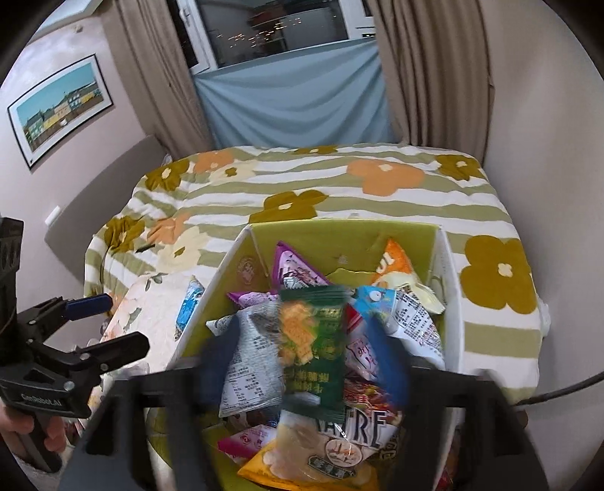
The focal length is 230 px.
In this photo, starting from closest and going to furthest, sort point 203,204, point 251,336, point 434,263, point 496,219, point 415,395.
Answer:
point 415,395 → point 251,336 → point 434,263 → point 496,219 → point 203,204

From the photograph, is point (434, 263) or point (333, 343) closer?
point (333, 343)

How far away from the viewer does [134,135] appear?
1.187 m

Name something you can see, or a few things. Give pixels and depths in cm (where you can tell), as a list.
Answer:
- black cable (558, 392)
- dark green cracker packet (315, 340): 16.3 cm
- green-lined box (451, 264): 18.4 cm

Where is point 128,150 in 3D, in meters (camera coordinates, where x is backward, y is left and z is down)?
(-1.103, 1.176, -0.724)

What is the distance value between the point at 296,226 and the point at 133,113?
180.9cm

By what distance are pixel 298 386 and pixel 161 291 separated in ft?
1.384

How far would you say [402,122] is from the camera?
96.6 cm

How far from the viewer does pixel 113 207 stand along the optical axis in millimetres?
1020

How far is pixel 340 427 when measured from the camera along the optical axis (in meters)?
0.125

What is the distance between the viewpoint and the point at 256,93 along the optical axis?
1.167 metres

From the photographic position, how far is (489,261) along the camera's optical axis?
1.555 feet

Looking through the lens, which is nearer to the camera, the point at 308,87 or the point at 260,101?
the point at 308,87

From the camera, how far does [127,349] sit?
10.2 centimetres

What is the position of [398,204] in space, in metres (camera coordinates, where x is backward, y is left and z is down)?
(-0.706, -0.314, -0.175)

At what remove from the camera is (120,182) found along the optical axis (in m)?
1.064

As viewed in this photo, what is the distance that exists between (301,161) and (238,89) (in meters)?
0.760

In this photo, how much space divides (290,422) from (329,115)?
1.449m
